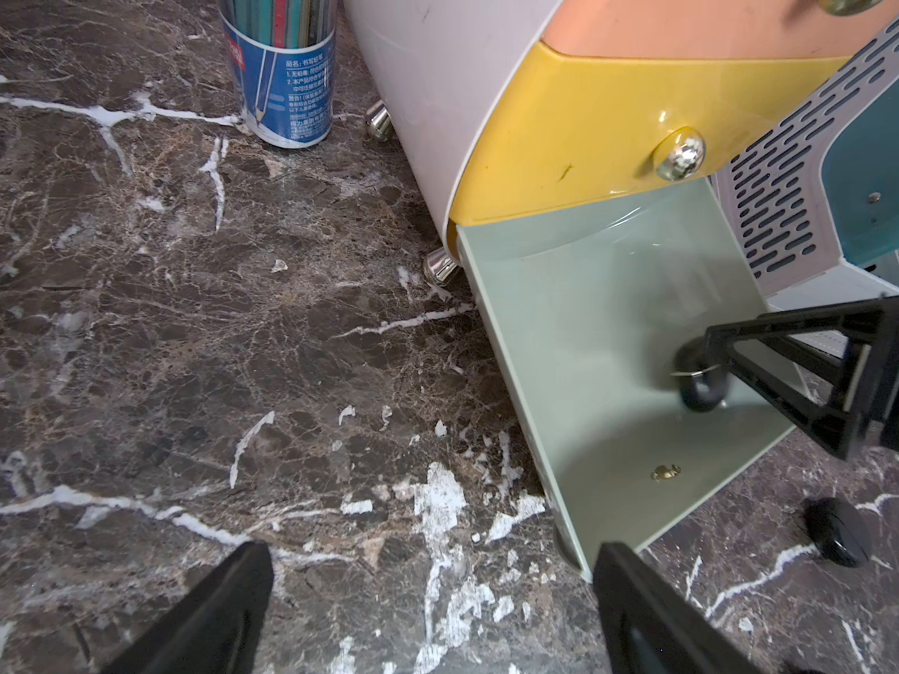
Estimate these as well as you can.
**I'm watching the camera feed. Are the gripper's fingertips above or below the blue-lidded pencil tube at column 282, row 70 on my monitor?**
Below.

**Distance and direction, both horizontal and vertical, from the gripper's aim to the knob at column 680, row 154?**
Right 12.0cm, up 8.0cm.

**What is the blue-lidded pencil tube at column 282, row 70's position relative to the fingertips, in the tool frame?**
Left 8.9cm, up 12.0cm, forward 21.1cm.

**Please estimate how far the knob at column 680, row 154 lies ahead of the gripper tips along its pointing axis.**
Roughly 14.2cm.

